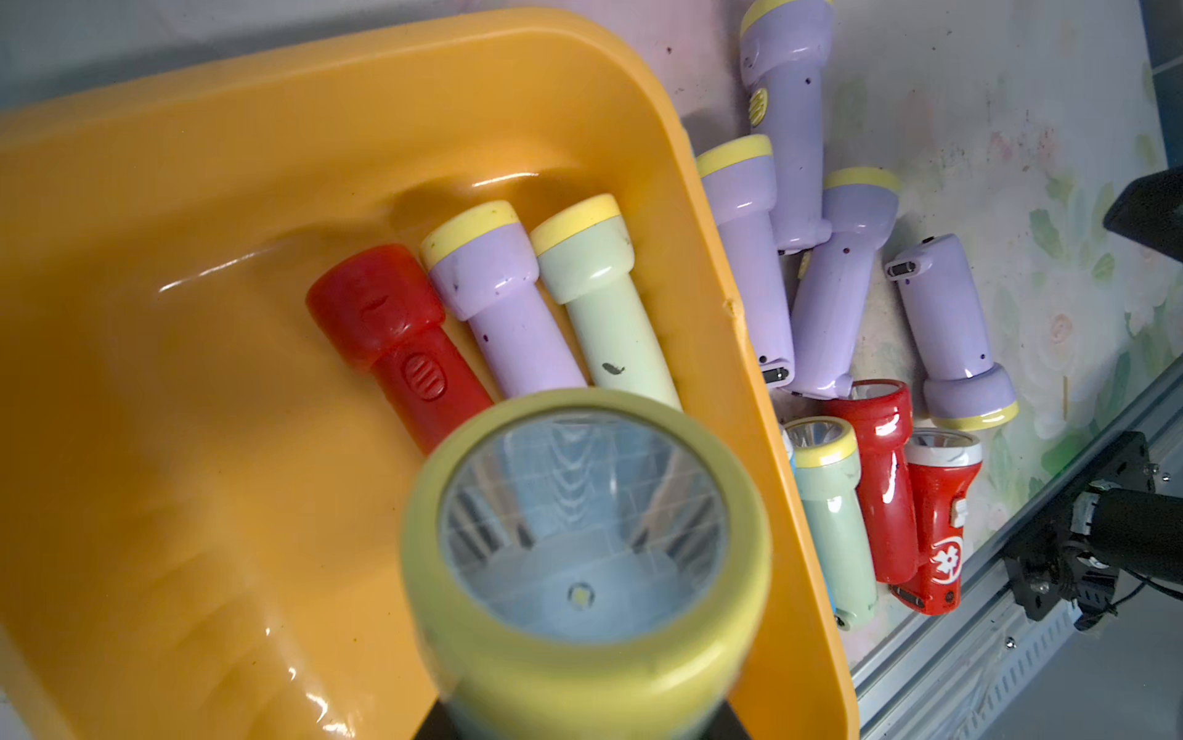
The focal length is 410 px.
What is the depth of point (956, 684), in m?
0.331
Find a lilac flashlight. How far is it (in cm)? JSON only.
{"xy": [860, 201], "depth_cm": 23.1}
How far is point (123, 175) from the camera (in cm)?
12.5
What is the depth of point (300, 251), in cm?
18.2
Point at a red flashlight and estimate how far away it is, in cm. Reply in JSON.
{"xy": [376, 306], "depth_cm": 15.6}
